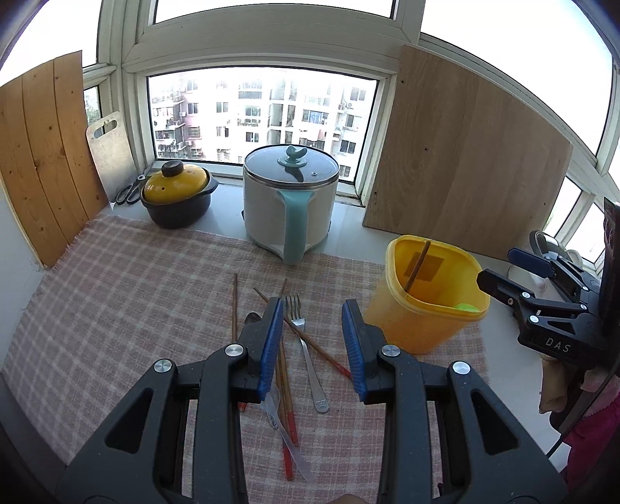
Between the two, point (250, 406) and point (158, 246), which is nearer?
point (250, 406)

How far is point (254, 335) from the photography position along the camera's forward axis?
89mm

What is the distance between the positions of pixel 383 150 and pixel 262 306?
1.206ft

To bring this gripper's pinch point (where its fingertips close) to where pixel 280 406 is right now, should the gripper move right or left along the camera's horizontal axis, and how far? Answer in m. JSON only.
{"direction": "left", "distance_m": 0.037}

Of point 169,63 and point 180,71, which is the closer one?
point 169,63

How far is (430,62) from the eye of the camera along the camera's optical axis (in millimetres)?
316

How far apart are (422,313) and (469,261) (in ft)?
0.452

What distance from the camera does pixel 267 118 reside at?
539 mm

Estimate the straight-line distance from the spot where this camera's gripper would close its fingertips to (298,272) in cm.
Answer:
28.3

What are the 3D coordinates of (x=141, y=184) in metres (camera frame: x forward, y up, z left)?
(0.547, 0.174, 0.487)

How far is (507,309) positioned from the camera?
1.294 feet

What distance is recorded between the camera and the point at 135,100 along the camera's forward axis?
1.473ft

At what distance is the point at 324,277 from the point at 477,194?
0.402 metres

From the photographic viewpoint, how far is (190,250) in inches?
16.25

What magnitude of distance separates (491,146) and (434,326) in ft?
1.385

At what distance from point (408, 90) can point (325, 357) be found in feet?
1.582

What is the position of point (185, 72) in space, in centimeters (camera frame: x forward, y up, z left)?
(44.7, 45.7, 33.2)

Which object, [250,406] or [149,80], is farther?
[149,80]

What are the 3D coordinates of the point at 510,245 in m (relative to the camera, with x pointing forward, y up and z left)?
(0.496, -0.003, -0.560)

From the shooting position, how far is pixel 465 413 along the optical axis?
44 millimetres

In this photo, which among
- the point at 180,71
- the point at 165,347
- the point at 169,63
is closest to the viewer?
the point at 165,347

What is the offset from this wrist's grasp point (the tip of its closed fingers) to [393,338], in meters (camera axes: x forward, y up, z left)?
(0.153, -0.088, -0.109)

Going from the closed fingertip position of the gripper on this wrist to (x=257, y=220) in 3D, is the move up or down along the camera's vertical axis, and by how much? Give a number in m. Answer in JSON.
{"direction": "up", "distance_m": 0.076}

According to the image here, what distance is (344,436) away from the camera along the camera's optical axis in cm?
22.5

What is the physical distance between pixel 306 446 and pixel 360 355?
244 mm

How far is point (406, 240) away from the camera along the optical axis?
299 millimetres

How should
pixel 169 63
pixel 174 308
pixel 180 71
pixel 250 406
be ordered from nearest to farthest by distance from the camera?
pixel 250 406
pixel 174 308
pixel 169 63
pixel 180 71
